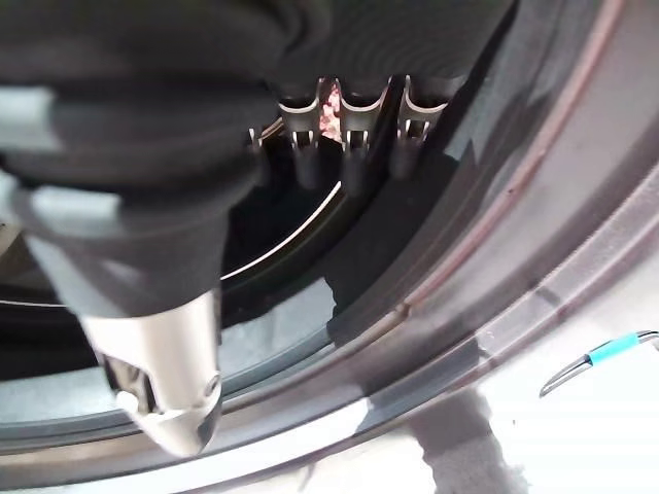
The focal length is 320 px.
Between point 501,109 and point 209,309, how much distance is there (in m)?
0.102

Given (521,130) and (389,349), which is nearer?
(521,130)

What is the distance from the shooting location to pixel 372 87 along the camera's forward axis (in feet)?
0.350

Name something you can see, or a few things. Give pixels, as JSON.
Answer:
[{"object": "grey door seal", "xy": [485, 247]}]

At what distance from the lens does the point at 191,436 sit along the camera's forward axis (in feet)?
0.294

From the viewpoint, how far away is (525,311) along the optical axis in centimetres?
15.9

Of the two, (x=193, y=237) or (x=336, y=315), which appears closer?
(x=193, y=237)

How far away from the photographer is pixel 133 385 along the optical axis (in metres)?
0.076

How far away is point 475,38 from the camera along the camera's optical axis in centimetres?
6.4

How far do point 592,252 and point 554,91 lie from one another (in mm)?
82

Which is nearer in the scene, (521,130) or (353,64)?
(353,64)

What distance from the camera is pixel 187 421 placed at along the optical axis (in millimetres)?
86

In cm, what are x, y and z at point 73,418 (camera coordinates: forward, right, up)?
(16.6, -12.3, -8.0)

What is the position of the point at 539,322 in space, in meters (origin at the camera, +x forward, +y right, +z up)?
(0.159, 0.110, -0.029)

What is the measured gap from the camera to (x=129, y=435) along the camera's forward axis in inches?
6.72

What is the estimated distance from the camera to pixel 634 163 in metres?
0.114

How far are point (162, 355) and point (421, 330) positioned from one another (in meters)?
0.126
